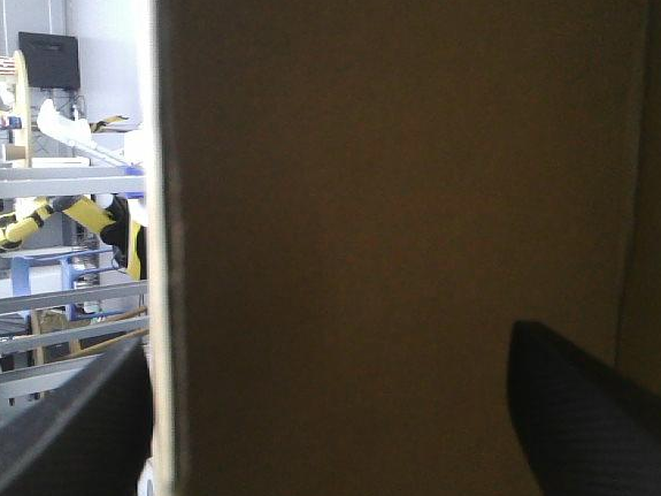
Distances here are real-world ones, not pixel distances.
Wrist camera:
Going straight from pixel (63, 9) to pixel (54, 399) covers 4864 millimetres.
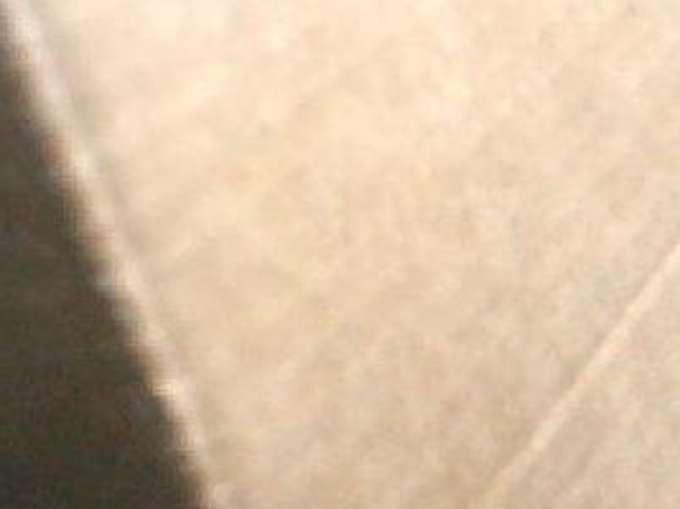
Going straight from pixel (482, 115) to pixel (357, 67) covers 21 millimetres.
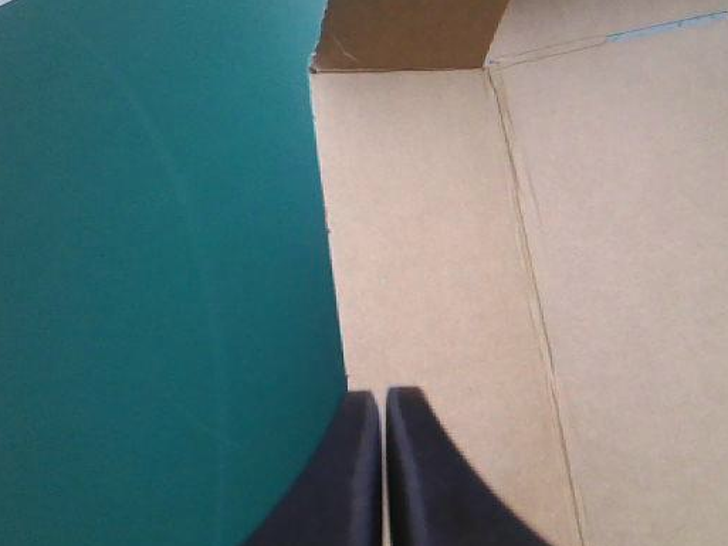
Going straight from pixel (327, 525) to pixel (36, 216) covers 533 millimetres.
